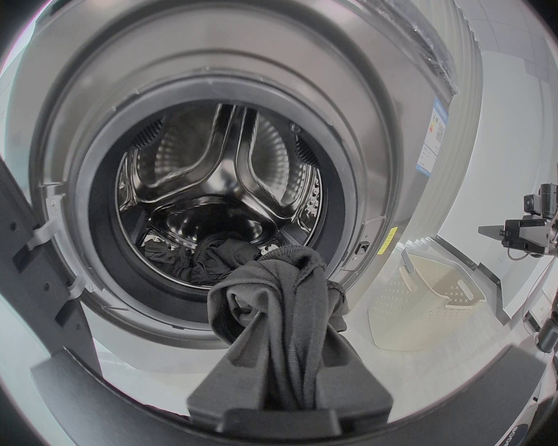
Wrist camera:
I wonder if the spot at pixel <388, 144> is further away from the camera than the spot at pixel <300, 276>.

yes

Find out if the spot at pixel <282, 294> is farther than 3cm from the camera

yes

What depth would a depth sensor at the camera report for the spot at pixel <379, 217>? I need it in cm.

Approximately 20.4cm.

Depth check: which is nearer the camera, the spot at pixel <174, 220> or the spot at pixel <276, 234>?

The spot at pixel <174, 220> is nearer.

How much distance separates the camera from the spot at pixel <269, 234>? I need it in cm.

The camera is 54.3cm from the spot at pixel <269, 234>.

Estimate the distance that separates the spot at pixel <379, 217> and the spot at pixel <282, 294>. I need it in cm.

Somewhere around 19.3cm.

